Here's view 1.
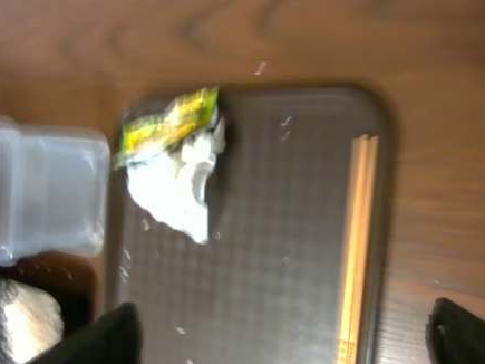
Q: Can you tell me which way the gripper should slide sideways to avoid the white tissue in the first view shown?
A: right
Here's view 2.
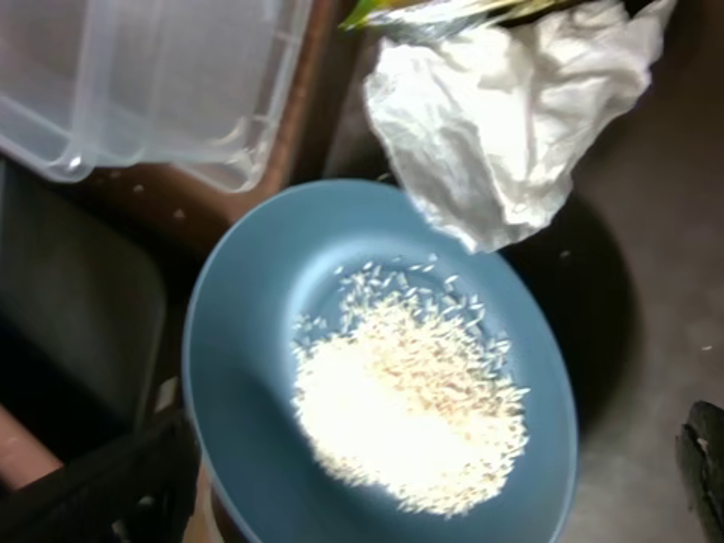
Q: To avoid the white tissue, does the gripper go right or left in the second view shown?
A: left
